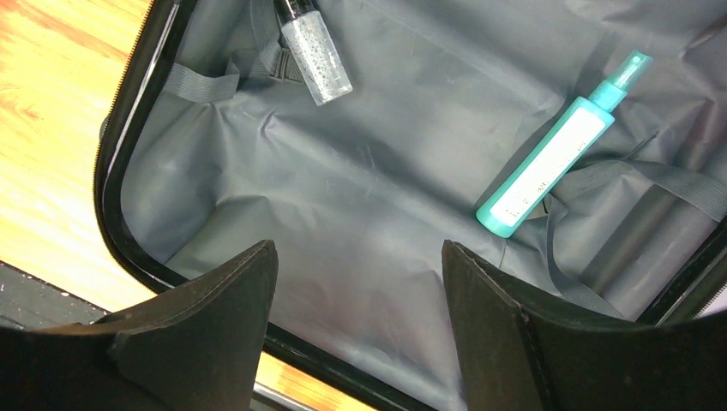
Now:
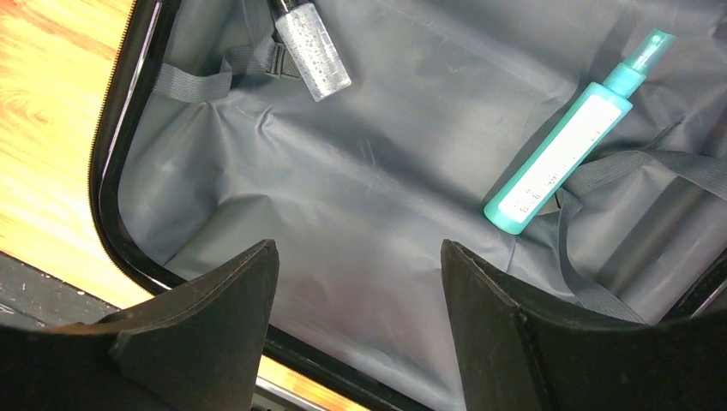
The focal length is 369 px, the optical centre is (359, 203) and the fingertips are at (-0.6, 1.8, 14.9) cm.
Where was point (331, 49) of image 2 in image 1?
[334, 55]
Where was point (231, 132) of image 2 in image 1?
[232, 133]
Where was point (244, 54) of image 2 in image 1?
[248, 57]
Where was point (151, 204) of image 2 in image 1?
[152, 202]
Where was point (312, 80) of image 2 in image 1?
[315, 85]
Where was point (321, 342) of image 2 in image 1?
[320, 340]
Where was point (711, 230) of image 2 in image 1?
[684, 233]
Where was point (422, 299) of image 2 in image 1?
[417, 299]
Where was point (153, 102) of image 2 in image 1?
[162, 100]
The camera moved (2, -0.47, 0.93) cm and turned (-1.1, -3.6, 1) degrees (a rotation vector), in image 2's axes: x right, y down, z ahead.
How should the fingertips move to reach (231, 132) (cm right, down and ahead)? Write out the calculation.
Same point in image 1: (232, 133)
Lens distortion: small
Corrected for the turn = (232, 133) rotated by (1.1, 3.6, -1) degrees = (256, 129)
Shift in x = 256 - 231 = 25 px
Pixels from centre = 256 - 359 = -103 px
Depth = (focal length · move right - pixels from centre · move ahead) / shift = (369 · 2 - (-103) · 0.93) / 25 = (738 - (-95.79)) / 25 = 833.79 / 25 = 33.4 cm
Right of the camera = (x - centre x) · depth / focal length = (231 - 359) · 33.4 / 369 = -11.6 cm
Down from the camera = (y - centre y) · depth / focal length = (132 - 203) · 33.4 / 369 = -6.4 cm
From the fingertips = (right, down, depth) - fingertips = (-11.6, -6.4, 33.4) - (-0.6, 1.8, 14.9) = (-11.0, -8.2, 18.5) cm
Between the fingers? no
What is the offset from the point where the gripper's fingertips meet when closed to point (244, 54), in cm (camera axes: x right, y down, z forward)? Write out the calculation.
Same point in image 1: (248, 57)
Lens distortion: small
Corrected for the turn = (248, 57) rotated by (1.1, 3.6, -1) degrees = (270, 53)
Shift in x = 270 - 244 = 26 px
Pixels from centre = 270 - 359 = -89 px
Depth = (focal length · move right - pixels from centre · move ahead) / shift = (369 · 2 - (-89) · 0.93) / 26 = (738 - (-82.77)) / 26 = 820.77 / 26 = 31.6 cm
Right of the camera = (x - centre x) · depth / focal length = (244 - 359) · 31.6 / 369 = -9.8 cm
Down from the camera = (y - centre y) · depth / focal length = (54 - 203) · 31.6 / 369 = -12.8 cm
From the fingertips = (right, down, depth) - fingertips = (-9.8, -12.8, 31.6) - (-0.6, 1.8, 14.9) = (-9.2, -14.6, 16.7) cm
Between the fingers? no
